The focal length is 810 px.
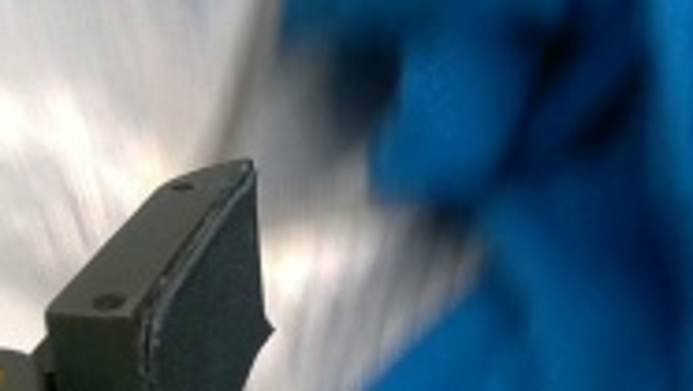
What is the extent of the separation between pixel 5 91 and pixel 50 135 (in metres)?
0.014

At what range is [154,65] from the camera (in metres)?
0.179

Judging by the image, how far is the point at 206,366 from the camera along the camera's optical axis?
0.085 m

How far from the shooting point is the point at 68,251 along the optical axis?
15.5cm

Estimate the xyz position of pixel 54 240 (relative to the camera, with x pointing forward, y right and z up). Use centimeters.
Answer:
(15.5, -5.3, -0.8)

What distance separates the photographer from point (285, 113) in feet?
0.591

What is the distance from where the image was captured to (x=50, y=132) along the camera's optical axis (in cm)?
16.7

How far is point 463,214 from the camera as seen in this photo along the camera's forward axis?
0.575 feet

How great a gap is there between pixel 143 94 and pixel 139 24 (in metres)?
0.019

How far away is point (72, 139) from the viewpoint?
16.7 centimetres

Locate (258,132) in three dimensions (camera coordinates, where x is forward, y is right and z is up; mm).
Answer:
(177, -18, 13)

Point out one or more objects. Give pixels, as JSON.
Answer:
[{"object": "blue cloth", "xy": [542, 374]}]

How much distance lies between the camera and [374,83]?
18.3 centimetres
